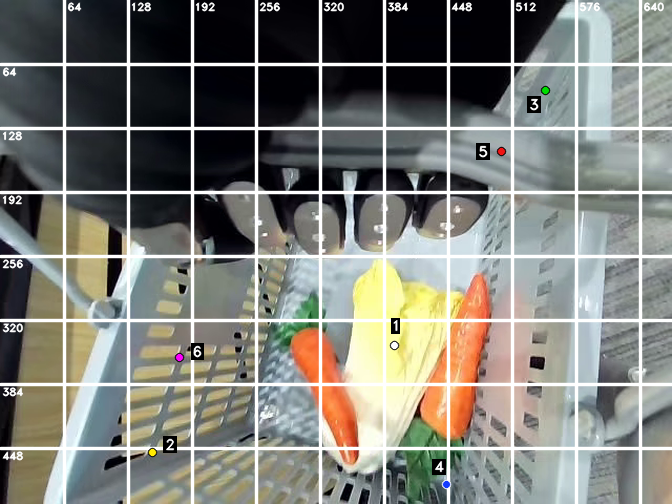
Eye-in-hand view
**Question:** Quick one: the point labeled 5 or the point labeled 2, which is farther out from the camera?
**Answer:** The point labeled 2.

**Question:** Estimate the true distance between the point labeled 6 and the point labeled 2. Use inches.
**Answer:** 2.6 inches.

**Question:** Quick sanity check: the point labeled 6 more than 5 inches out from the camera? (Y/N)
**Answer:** Y.

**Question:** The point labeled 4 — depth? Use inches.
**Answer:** 10.4 inches.

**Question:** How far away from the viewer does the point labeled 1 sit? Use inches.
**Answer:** 11.1 inches.

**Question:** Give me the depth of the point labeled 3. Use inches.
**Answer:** 8.0 inches.

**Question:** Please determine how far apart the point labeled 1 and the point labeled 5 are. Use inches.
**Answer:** 9.5 inches.

